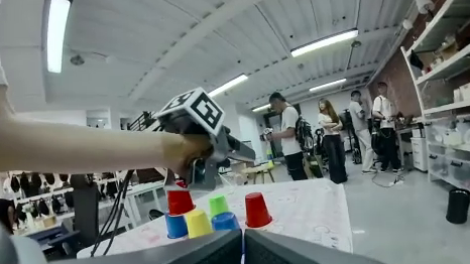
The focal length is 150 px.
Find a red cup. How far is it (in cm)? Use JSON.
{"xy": [181, 203], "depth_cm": 35.1}
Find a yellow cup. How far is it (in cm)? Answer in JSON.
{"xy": [198, 224], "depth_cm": 30.9}
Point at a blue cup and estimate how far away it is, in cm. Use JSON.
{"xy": [175, 223], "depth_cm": 37.9}
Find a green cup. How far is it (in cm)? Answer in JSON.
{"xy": [218, 205], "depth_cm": 43.2}
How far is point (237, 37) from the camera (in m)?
2.21
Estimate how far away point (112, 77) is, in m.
2.16
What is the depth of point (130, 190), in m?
2.11
